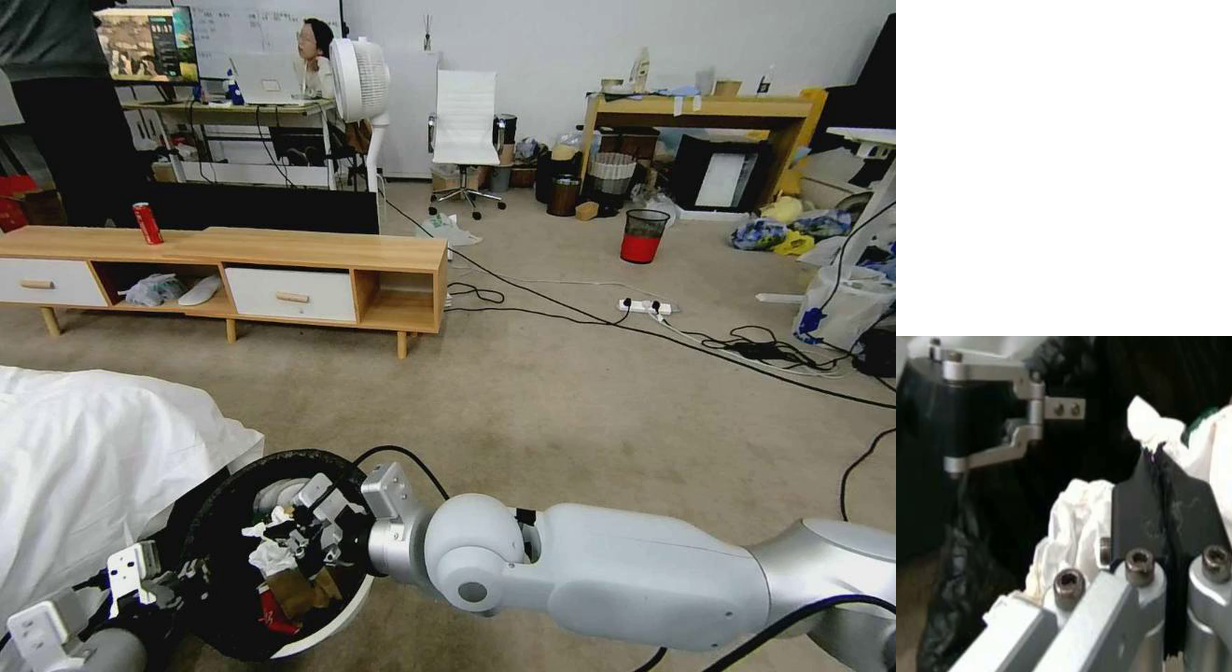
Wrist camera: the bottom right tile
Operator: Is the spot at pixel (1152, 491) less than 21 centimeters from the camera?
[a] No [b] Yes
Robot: b
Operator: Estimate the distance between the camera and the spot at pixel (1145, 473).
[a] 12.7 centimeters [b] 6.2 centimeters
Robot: a
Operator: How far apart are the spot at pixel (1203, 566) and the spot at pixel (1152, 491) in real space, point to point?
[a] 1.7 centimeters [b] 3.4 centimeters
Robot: b
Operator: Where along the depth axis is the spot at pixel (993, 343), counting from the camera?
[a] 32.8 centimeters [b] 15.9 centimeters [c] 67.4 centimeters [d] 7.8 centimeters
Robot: a
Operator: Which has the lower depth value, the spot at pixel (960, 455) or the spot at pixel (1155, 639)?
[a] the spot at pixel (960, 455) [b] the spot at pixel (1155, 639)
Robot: b
